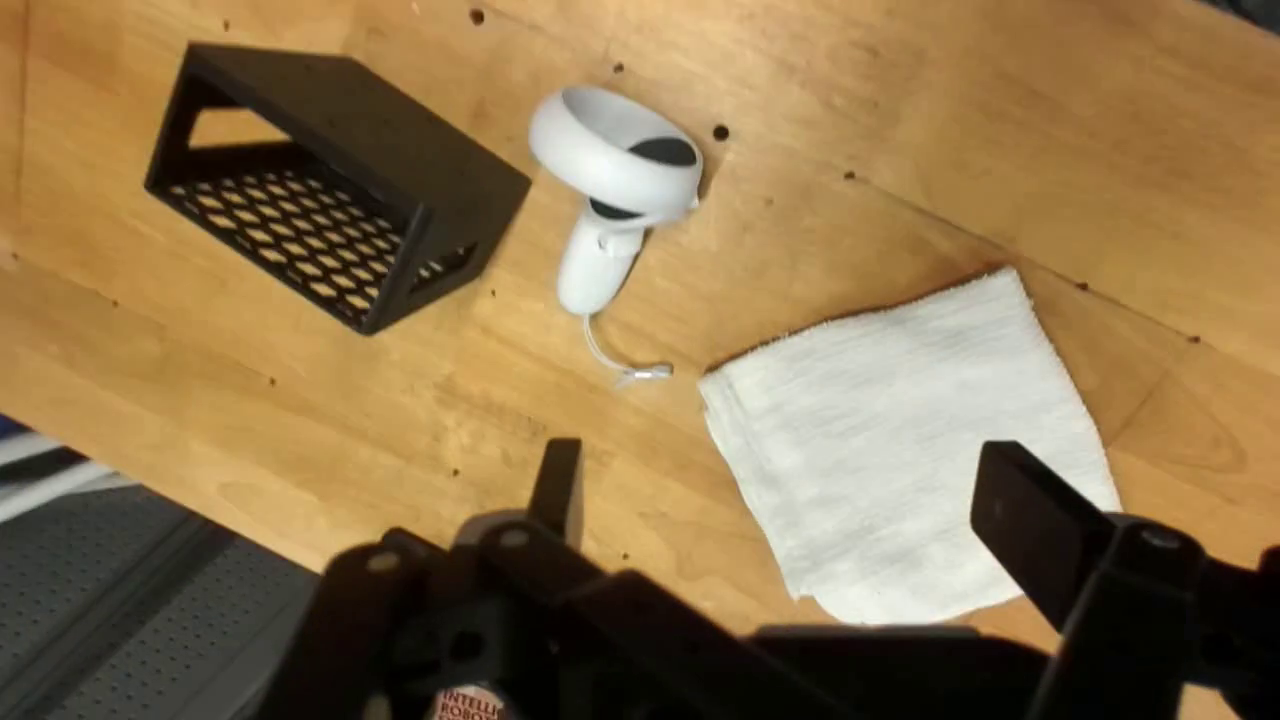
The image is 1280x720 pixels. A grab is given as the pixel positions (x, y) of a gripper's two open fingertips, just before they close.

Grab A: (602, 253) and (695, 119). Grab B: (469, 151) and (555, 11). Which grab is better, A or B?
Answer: A

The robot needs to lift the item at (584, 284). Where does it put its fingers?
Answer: [[552, 211], [661, 105]]

